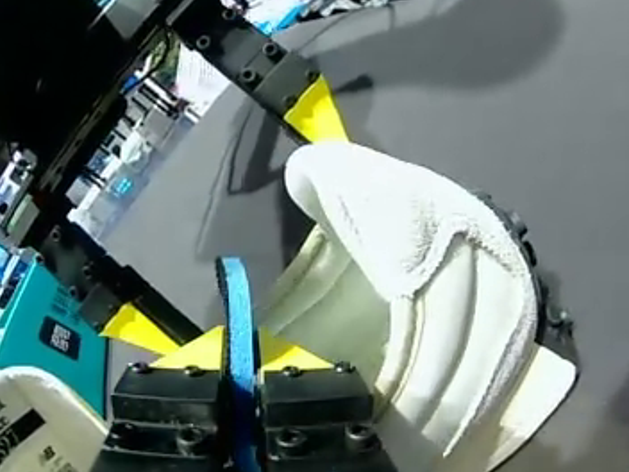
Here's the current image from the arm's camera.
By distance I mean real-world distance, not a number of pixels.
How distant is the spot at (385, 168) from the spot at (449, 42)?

Around 27.7 centimetres

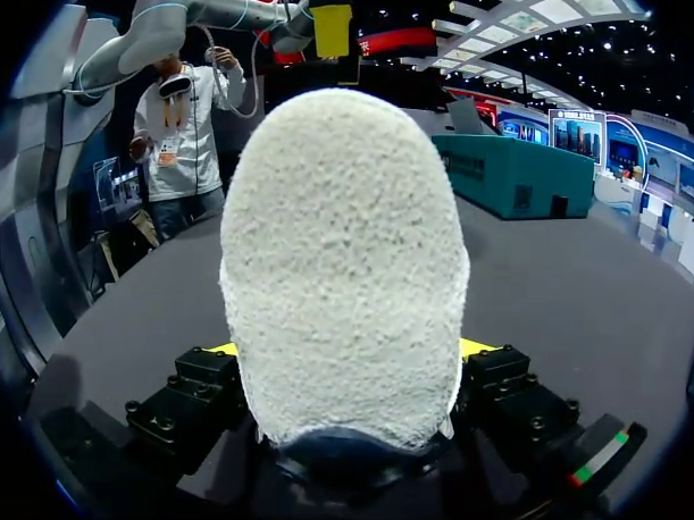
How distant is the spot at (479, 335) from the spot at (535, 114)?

Around 787.6 centimetres

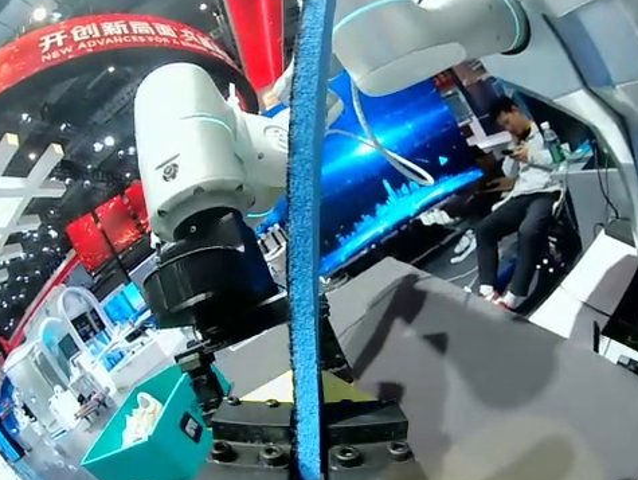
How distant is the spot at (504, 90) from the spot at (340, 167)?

Around 150.4 centimetres

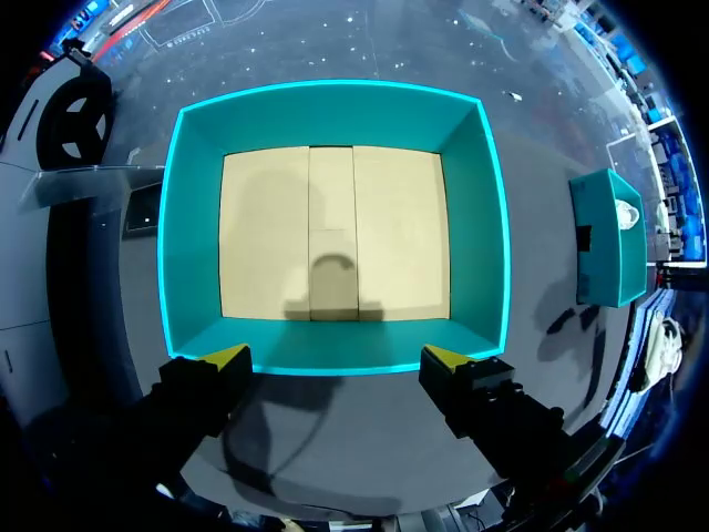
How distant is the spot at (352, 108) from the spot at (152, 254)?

Around 41.5 centimetres

